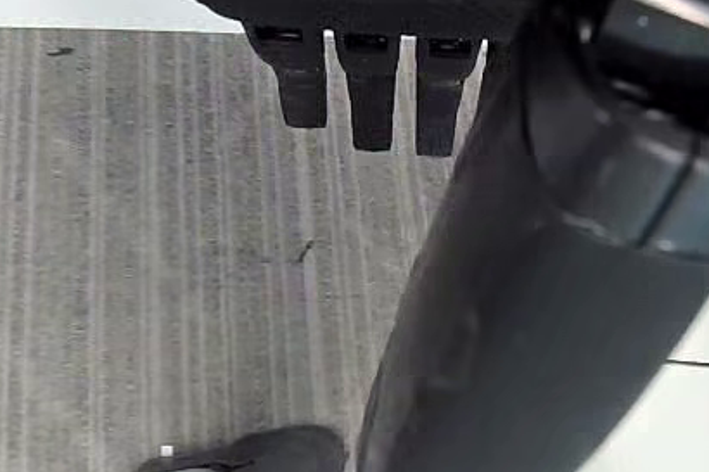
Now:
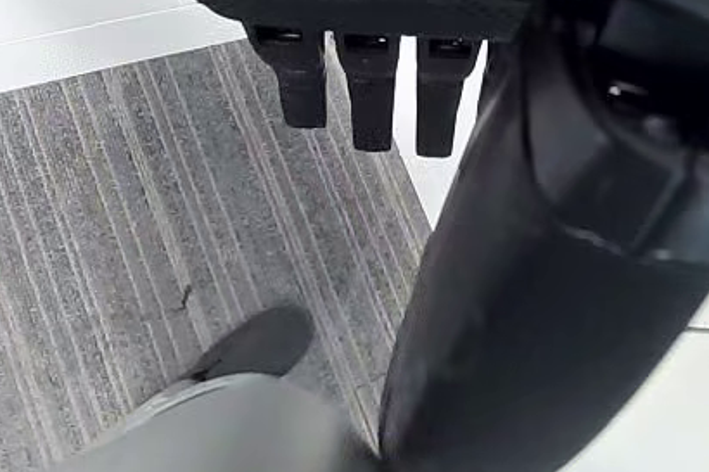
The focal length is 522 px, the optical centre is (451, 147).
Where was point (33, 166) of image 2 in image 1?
[209, 100]
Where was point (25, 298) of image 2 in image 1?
[171, 212]
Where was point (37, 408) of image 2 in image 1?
[153, 316]
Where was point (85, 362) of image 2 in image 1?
[206, 285]
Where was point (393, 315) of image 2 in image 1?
hidden
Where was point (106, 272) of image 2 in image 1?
[244, 209]
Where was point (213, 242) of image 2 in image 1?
[340, 209]
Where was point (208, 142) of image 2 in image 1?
hidden
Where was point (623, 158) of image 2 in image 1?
on the gripper
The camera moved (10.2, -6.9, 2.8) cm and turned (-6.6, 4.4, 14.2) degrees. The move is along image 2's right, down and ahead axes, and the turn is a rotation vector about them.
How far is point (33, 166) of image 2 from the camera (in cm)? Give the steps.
In image 1: (209, 100)
Lens distortion: small
With the camera's turn undone = (209, 100) rotated by (6.6, -4.4, -14.2) degrees = (144, 106)
Disparity in x = 144 - 33 = 111 px
Pixels from centre = 144 - 451 = -307 px
Depth = (focal length * move right - pixels from centre * move ahead) / disparity = (522 * 10.2 - (-307) * 2.8) / 111 = (5324.4 - (-859.6)) / 111 = 6184 / 111 = 55.7 cm
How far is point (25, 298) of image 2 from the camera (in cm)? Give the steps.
In image 1: (171, 212)
Lens distortion: small
With the camera's turn undone = (171, 212) rotated by (6.6, -4.4, -14.2) degrees = (141, 227)
Disparity in x = 141 - 25 = 116 px
Pixels from centre = 141 - 451 = -310 px
Depth = (focal length * move right - pixels from centre * move ahead) / disparity = (522 * 10.2 - (-310) * 2.8) / 116 = (5324.4 - (-868)) / 116 = 6192.4 / 116 = 53.4 cm
